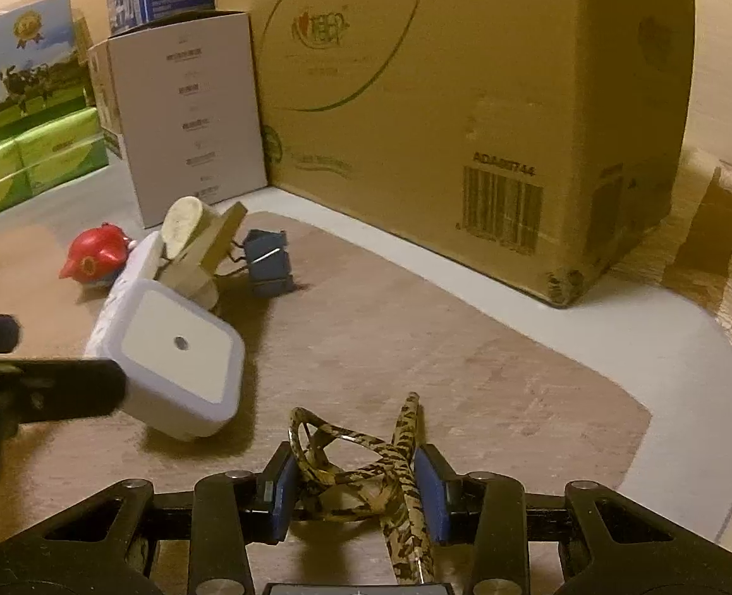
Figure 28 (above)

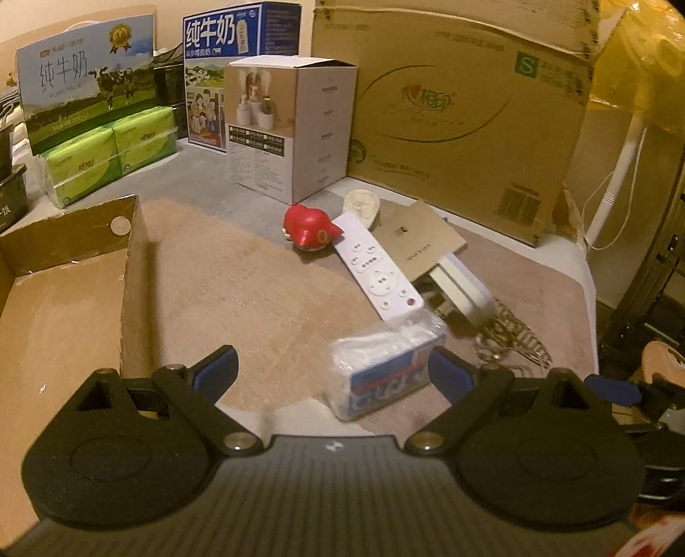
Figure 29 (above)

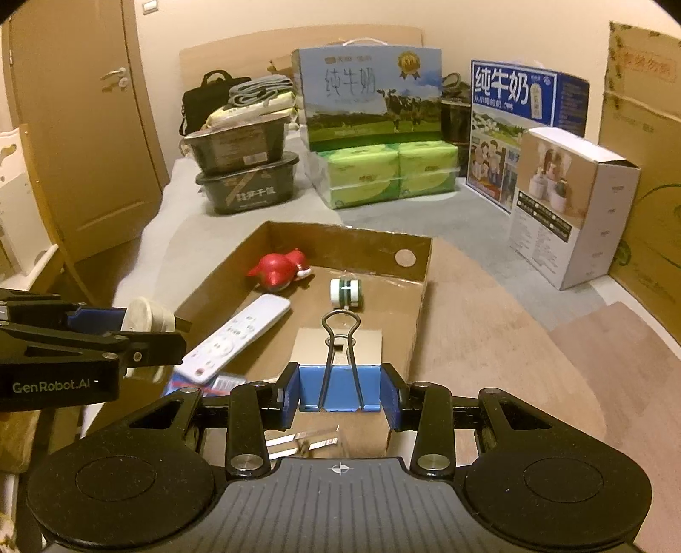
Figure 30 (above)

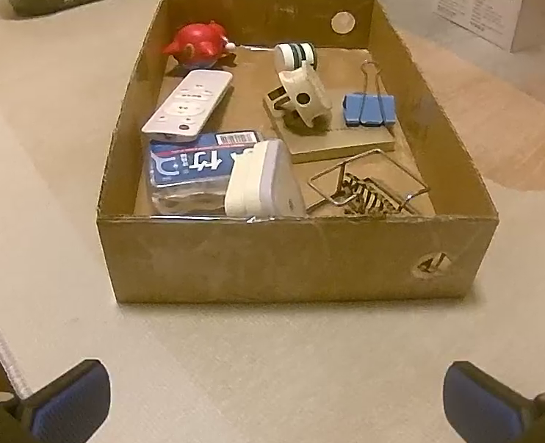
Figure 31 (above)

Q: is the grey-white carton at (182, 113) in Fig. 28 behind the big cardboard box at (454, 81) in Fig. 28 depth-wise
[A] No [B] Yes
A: [B] Yes
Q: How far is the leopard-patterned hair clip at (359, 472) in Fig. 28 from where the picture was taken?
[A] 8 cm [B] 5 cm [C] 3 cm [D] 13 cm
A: [D] 13 cm
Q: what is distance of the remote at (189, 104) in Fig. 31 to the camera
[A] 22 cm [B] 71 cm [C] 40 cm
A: [C] 40 cm
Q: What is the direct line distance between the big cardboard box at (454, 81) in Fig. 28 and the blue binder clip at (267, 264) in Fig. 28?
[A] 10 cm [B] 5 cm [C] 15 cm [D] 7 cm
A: [C] 15 cm
